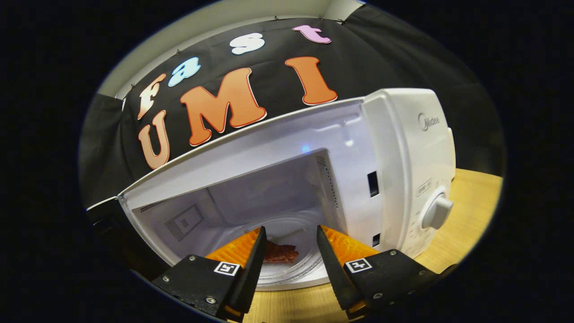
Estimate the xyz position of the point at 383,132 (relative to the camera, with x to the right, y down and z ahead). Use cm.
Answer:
(6.1, -2.4, 7.4)

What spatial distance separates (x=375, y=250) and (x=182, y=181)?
0.161 metres

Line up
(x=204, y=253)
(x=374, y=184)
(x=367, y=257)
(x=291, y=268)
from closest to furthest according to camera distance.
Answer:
1. (x=367, y=257)
2. (x=374, y=184)
3. (x=291, y=268)
4. (x=204, y=253)

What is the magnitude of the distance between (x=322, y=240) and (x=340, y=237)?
17 mm

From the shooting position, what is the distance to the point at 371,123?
0.081 meters

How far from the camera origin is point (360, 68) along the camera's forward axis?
1.567ft

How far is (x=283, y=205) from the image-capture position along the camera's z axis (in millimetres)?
340

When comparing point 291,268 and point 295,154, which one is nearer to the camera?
point 295,154

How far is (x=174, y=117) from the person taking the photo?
0.459 metres

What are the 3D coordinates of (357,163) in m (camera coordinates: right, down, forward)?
(0.048, -0.001, 0.091)

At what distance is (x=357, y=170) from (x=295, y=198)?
26.2 cm

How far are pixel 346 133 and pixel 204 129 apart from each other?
552mm

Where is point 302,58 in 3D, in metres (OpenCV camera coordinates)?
(0.062, -0.539, 0.462)

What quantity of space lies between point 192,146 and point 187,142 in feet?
0.127

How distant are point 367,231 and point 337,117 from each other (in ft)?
0.372

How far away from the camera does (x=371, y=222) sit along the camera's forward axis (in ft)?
0.331

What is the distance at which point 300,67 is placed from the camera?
46.9cm

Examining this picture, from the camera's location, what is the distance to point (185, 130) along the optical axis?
1.550ft

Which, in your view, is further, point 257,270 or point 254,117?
point 254,117

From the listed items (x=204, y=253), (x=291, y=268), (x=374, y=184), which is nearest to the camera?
(x=374, y=184)

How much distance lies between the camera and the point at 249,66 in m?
0.453

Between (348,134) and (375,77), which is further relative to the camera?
(375,77)

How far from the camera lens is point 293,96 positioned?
0.486 meters
